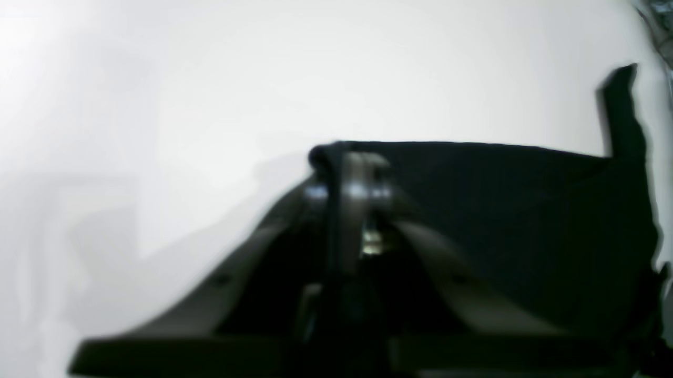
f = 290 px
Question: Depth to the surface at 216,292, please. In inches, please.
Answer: 2.4 in

